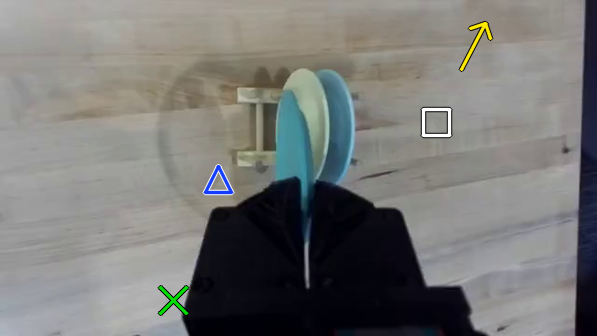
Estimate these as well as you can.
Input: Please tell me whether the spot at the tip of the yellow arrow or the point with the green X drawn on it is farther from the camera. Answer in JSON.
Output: {"estimate": "spot at the tip of the yellow arrow"}
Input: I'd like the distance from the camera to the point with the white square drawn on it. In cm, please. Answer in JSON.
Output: {"estimate_cm": 44.2}
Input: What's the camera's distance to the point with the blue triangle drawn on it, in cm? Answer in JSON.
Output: {"estimate_cm": 37.4}
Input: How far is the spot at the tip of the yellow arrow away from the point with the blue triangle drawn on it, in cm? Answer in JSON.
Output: {"estimate_cm": 39.3}
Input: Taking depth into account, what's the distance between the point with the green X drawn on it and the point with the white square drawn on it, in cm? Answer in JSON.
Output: {"estimate_cm": 38.1}
